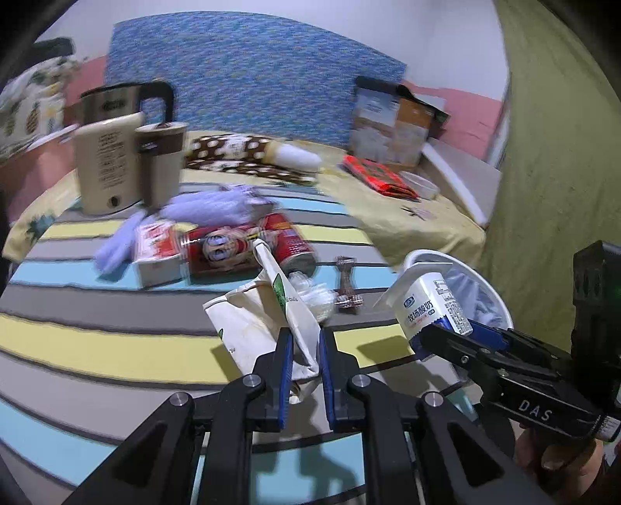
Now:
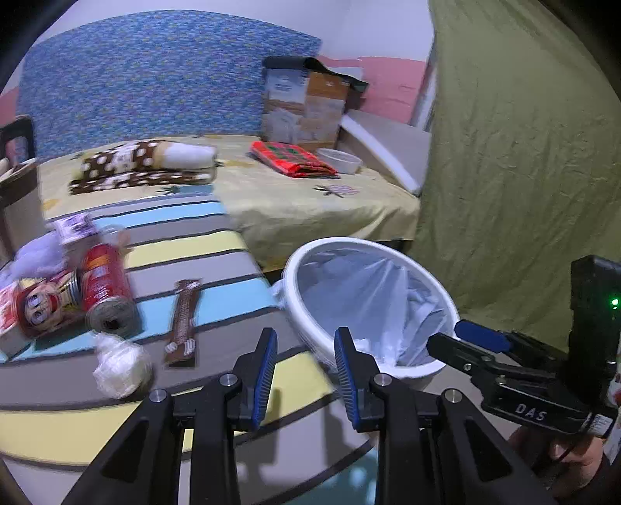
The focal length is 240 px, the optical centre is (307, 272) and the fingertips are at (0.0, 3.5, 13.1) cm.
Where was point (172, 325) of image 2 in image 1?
[341, 284]
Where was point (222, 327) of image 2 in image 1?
[371, 293]
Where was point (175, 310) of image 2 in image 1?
[341, 275]
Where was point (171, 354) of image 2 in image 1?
[344, 302]
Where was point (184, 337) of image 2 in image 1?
[351, 294]
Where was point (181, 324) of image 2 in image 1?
[345, 285]
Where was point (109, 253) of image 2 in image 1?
[287, 221]
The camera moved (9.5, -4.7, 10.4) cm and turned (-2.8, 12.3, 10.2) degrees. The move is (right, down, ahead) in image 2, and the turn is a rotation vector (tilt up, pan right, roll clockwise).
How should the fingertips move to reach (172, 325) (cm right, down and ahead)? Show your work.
Match in image 1: (341, 284)
Lens distortion: too large to triangulate
Depth ≈ 17.6 cm
Right of the camera ≈ -11.5 cm
Down from the camera ≈ 4.5 cm
Offset = (right, down, depth) − fingertips = (-11.5, 4.5, 17.6) − (0.0, 3.5, 13.1) = (-11.5, 1.0, 4.5) cm
Between the fingers? no
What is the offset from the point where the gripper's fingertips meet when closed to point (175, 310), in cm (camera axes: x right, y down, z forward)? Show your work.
Match in image 1: (341, 275)
Lens distortion: too large to triangulate
Depth ≈ 18.7 cm
Right of the camera ≈ -11.7 cm
Down from the camera ≈ 3.4 cm
Offset = (right, down, depth) − fingertips = (-11.7, 3.4, 18.7) − (0.0, 3.5, 13.1) = (-11.7, -0.1, 5.6) cm
Between the fingers? no
